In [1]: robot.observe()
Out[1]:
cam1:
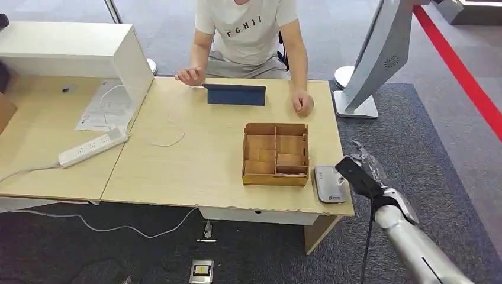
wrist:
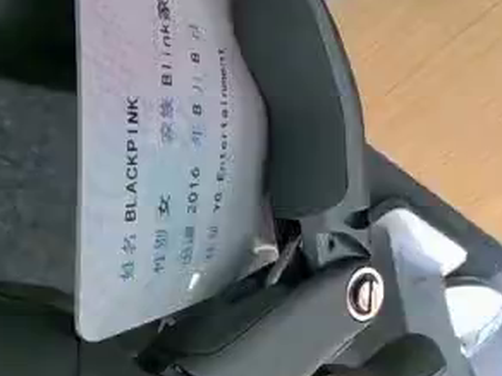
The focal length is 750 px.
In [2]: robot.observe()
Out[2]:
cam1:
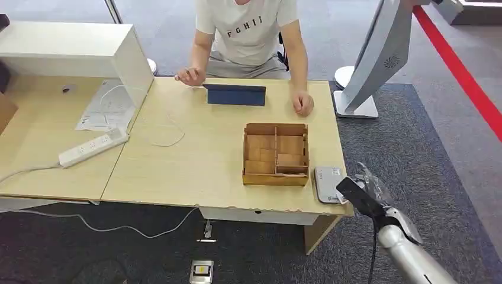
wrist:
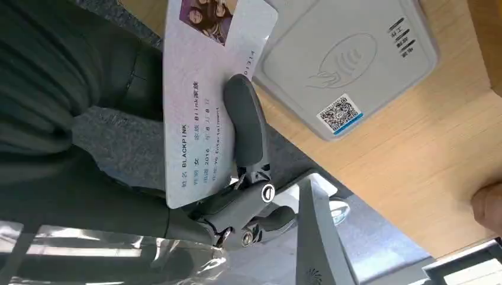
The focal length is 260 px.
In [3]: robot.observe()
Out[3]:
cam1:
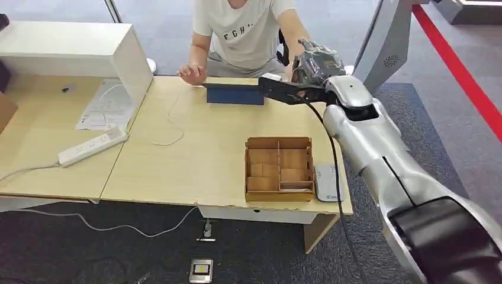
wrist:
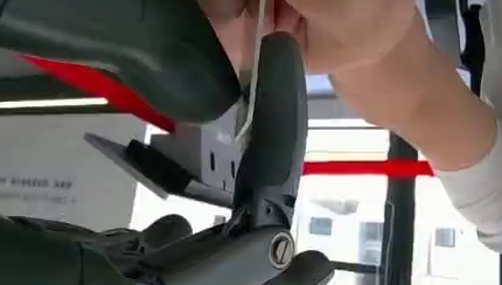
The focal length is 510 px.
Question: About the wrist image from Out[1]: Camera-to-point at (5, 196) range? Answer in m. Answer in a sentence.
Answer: It's 1.28 meters away.

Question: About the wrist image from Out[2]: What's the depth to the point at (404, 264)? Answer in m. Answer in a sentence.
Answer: It's about 2.66 meters away.

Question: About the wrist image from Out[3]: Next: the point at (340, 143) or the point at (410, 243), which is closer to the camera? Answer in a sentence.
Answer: The closer one is the point at (410, 243).

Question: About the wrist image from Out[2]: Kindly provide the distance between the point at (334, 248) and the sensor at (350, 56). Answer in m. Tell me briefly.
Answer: ~1.28 meters

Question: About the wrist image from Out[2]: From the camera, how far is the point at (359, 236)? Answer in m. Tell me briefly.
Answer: 2.06 meters or so.

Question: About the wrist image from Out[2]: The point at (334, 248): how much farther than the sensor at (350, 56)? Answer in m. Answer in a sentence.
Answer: Depth difference is 1.10 meters.

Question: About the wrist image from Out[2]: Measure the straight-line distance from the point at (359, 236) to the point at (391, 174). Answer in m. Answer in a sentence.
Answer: I'd say 2.06 meters.

